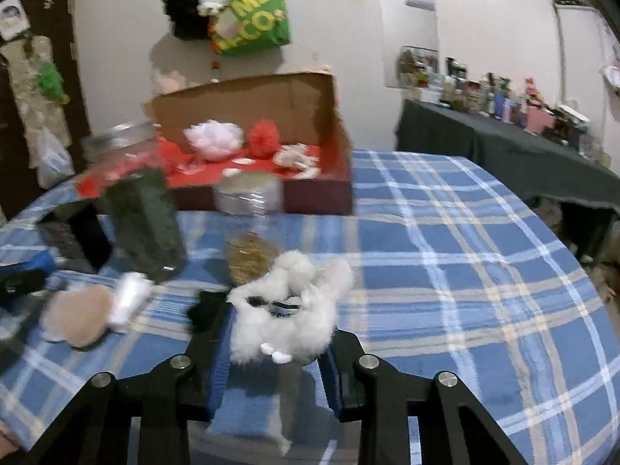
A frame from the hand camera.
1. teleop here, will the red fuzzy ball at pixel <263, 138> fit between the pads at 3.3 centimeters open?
no
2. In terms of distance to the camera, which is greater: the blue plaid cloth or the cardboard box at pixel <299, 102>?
the cardboard box
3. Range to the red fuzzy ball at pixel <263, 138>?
40.9 centimeters
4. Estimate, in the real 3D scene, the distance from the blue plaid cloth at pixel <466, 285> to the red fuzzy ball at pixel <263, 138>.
35.5 centimeters
